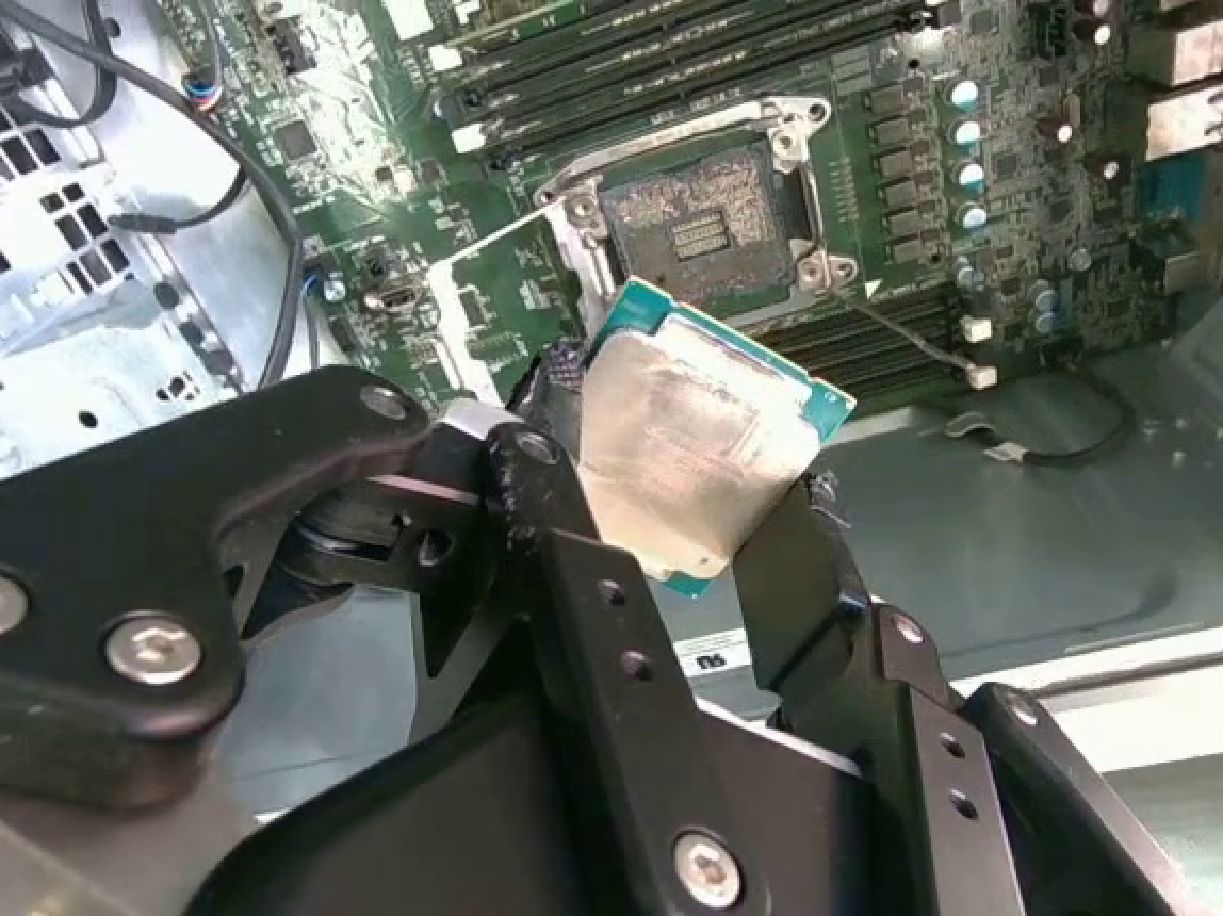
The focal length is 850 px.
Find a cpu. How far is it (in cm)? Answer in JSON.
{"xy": [689, 427], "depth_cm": 14.3}
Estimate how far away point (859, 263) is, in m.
0.30
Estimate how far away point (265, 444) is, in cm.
8.7
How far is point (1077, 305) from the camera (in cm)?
31.1
